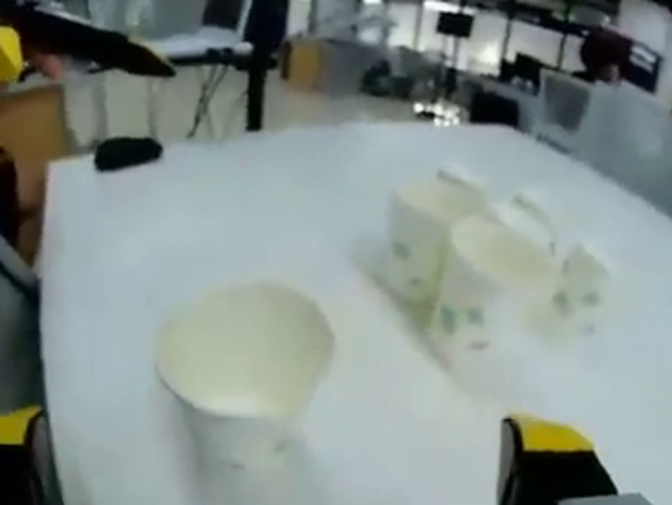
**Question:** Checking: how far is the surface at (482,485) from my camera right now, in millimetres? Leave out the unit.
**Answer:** 178

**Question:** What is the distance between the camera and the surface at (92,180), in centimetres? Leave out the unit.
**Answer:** 41.0

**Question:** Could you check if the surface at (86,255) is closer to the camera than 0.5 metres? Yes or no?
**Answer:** Yes

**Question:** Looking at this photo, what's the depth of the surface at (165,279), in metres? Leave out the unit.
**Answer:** 0.282

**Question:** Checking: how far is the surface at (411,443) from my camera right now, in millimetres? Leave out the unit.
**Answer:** 198

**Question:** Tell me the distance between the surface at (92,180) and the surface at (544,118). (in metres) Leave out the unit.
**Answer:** 2.258

